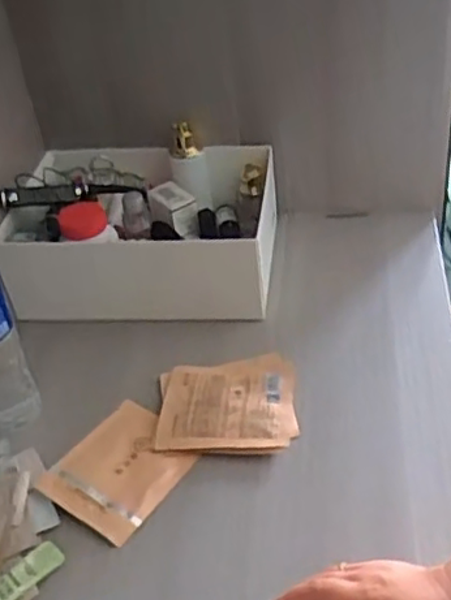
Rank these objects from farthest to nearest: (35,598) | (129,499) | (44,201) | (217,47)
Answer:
1. (217,47)
2. (44,201)
3. (129,499)
4. (35,598)

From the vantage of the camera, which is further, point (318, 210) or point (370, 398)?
point (318, 210)

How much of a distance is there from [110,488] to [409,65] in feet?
2.18

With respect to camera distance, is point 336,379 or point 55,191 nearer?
point 336,379

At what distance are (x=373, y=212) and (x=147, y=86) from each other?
333mm

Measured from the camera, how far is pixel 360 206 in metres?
0.96

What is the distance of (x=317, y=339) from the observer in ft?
2.61

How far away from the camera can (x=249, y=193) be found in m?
0.91

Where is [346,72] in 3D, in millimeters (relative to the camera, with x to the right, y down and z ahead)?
(159, -301, 945)

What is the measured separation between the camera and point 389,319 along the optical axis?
2.662 ft

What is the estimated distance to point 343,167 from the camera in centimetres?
95.9

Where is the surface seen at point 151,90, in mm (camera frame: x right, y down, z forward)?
(-93, -266, 925)

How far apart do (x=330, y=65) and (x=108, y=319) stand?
0.44m

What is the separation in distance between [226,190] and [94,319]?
0.736 feet

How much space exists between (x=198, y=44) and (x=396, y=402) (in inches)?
19.85

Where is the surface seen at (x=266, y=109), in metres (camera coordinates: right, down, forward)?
(0.055, -0.257, 0.975)

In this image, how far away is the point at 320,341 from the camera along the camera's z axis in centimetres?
79.2

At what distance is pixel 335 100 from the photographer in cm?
94.3

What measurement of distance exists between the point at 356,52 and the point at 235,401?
1.693 feet

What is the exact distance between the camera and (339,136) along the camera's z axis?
0.95 m

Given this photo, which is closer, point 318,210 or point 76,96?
point 76,96

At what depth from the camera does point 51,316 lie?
85.8 cm

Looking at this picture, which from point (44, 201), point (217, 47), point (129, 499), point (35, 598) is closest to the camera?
point (35, 598)
